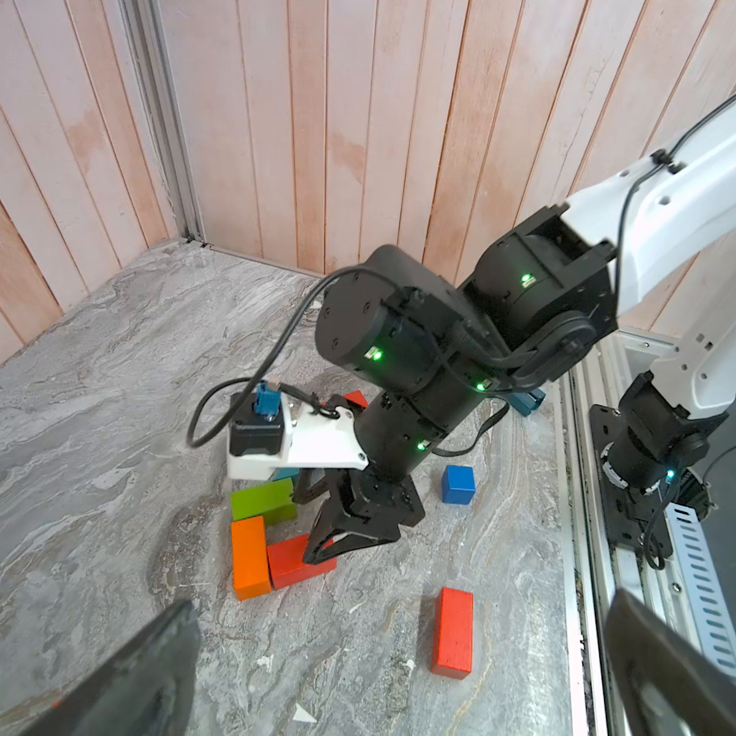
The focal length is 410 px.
The gripper needs to line up with the red block at pixel (x=455, y=604); what side-to-side move does that take? Use inches.
=> right 1.9
How far off is the small blue block at pixel (x=459, y=486) from the hand's fingertips? Use inches.
=> 14.3
